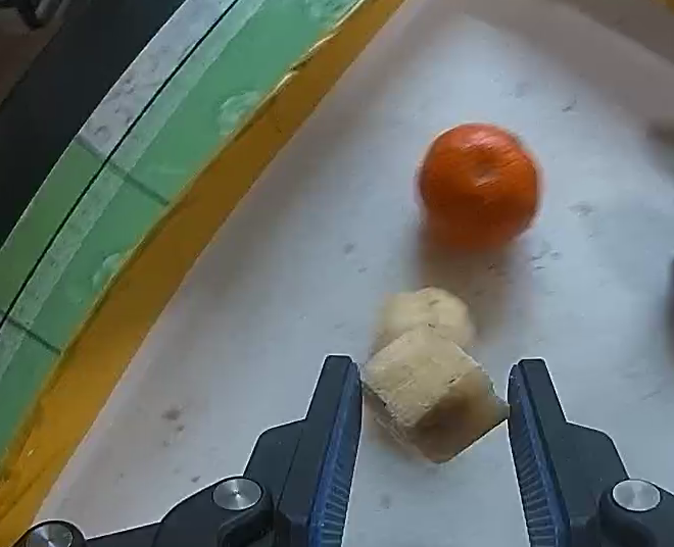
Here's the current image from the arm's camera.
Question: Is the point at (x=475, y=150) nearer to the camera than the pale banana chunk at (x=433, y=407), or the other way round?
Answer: the pale banana chunk at (x=433, y=407)

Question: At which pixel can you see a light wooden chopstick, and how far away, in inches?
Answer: not in this picture

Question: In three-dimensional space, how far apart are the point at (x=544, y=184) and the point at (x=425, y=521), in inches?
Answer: 4.4 inches

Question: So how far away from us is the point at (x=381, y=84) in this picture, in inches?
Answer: 8.2 inches

